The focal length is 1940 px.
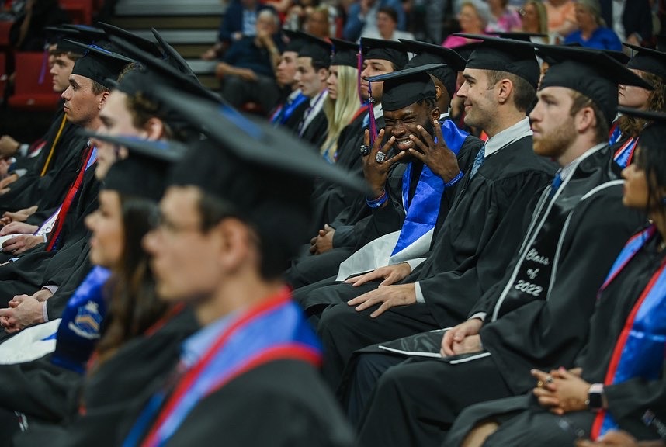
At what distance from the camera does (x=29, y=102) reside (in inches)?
774

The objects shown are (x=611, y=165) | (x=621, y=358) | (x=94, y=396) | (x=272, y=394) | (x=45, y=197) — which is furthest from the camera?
(x=45, y=197)

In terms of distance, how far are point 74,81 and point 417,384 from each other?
3611 mm

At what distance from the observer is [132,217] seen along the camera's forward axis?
4957 mm

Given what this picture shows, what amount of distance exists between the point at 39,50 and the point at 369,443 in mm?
14446

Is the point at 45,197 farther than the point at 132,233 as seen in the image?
Yes

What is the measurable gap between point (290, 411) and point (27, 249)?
743 centimetres

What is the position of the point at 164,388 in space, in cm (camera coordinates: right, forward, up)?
(-35, 410, -35)

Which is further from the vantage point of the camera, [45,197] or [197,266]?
[45,197]

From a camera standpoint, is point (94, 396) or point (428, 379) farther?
point (428, 379)

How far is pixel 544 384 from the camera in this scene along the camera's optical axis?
593cm

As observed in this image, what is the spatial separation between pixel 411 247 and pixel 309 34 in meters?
6.93

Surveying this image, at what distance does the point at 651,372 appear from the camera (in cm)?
552

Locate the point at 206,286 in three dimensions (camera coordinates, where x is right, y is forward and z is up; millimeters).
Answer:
(-249, 3832, -125)

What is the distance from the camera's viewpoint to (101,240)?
4984mm

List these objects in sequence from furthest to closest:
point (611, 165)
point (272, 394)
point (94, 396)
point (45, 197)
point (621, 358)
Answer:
point (45, 197) > point (611, 165) > point (621, 358) > point (94, 396) > point (272, 394)

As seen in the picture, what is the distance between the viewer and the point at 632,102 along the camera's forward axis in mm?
9492

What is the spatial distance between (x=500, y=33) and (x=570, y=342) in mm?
4743

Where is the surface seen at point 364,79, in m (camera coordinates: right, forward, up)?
(0.18, 11.36, 0.84)

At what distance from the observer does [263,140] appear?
12.2 ft

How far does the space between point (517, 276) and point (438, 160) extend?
6.09 feet

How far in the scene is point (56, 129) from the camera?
548 inches

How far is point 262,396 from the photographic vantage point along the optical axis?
349 centimetres
